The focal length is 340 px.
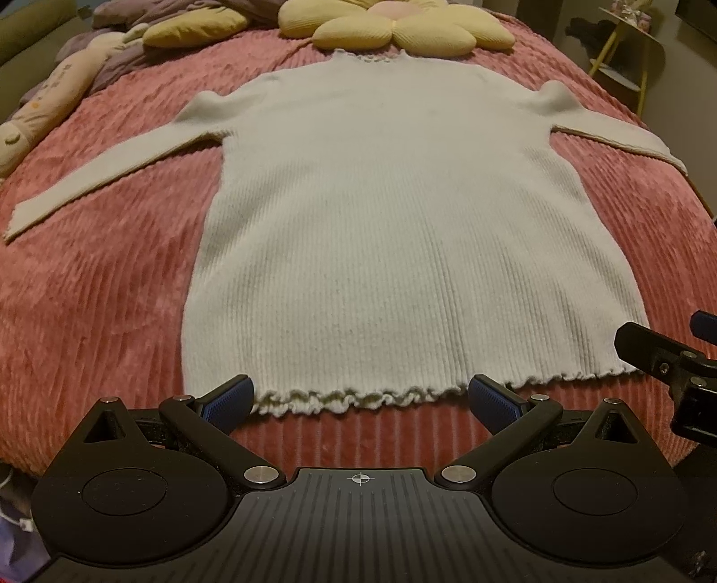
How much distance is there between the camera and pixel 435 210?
0.274 meters

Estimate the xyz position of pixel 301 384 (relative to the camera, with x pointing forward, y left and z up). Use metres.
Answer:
(0.206, 0.037, -0.055)

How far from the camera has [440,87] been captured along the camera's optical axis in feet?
1.330

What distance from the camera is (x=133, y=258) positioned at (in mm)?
261

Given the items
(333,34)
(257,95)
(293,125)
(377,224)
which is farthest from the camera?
(333,34)

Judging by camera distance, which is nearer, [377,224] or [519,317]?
[519,317]

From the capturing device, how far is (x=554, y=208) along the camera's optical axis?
0.874 ft

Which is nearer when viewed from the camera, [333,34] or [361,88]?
[361,88]

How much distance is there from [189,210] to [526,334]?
1.024 feet

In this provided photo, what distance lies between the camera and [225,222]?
0.822 ft

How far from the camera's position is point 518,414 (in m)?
0.097

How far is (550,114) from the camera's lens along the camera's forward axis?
1.227 feet

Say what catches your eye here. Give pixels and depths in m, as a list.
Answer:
- pink bedspread (98, 292): 0.245 m
- white ribbed sweater (381, 215): 0.268 m

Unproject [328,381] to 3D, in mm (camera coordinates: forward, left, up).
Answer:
(207, 20, -54)

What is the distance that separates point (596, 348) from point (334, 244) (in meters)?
0.220

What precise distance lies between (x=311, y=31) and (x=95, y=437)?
788mm

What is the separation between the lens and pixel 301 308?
0.226 m

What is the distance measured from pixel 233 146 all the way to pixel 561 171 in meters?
0.355
